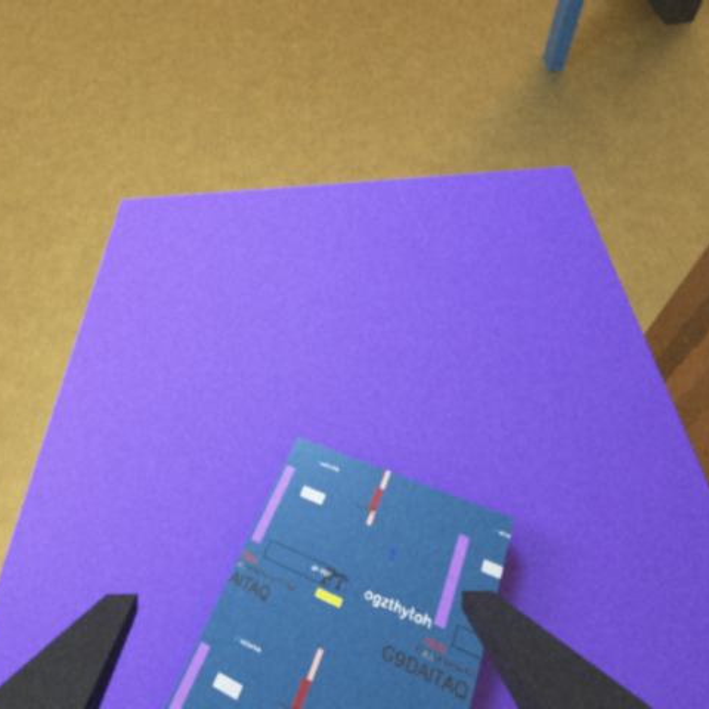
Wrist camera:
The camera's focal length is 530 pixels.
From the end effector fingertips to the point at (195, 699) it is 0.292 m.
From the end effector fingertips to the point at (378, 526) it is 0.294 m.
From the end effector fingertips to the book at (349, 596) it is 0.281 m.
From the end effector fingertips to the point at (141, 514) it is 0.363 m.
